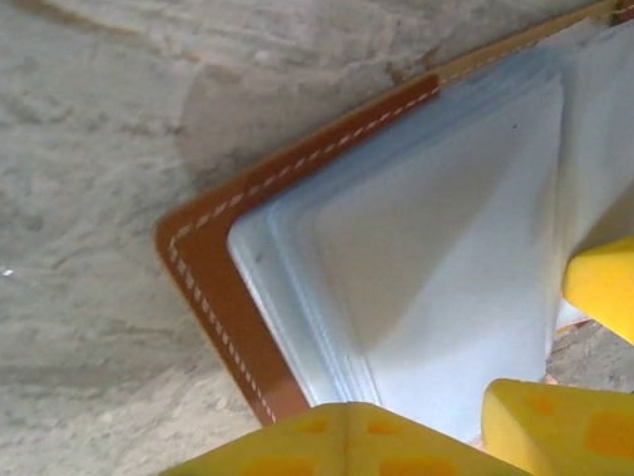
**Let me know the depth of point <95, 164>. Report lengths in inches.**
It's roughly 2.8 in from the lens.

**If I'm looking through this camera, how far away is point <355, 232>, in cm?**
I'd estimate 8.3 cm.

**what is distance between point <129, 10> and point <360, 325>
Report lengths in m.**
Approximately 0.063 m.

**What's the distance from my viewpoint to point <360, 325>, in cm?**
It's about 9.3 cm away.

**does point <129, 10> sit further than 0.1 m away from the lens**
no

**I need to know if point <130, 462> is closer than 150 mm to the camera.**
yes

